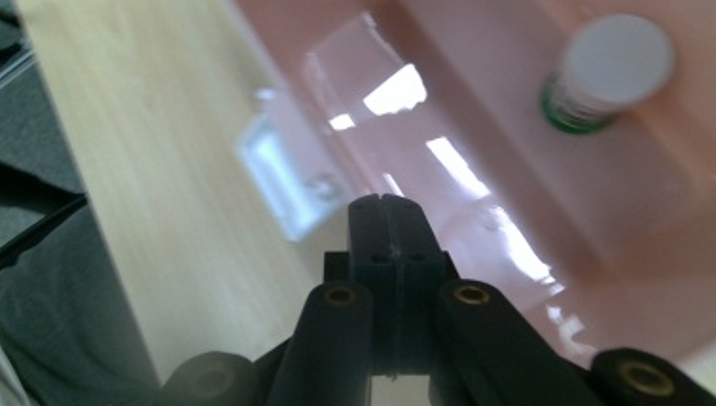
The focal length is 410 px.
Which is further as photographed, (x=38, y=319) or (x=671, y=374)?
(x=38, y=319)

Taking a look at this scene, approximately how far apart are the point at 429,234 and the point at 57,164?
1.26m

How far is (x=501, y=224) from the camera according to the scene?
0.23 meters

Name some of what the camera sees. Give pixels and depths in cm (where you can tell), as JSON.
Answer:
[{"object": "pink box", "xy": [472, 177], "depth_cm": 24.0}, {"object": "latch", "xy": [288, 181]}, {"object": "jar", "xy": [607, 71], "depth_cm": 18.1}]

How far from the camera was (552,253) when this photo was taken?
22.7 centimetres

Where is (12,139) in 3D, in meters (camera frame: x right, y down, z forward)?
(-0.946, -0.174, 1.086)

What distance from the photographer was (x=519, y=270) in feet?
0.75

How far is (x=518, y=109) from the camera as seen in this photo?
24.0 centimetres

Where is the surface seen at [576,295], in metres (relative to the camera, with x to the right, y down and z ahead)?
(0.117, 0.049, 0.223)

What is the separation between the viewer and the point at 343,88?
26.0 centimetres

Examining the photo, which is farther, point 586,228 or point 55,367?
point 55,367

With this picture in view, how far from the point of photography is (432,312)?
0.275ft

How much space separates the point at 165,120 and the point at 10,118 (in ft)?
3.84

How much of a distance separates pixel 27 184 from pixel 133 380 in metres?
0.28

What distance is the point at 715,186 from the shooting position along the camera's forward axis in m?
0.22

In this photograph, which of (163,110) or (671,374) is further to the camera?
(163,110)

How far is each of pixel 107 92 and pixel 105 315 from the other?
7.46 inches

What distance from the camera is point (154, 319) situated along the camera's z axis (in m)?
0.27
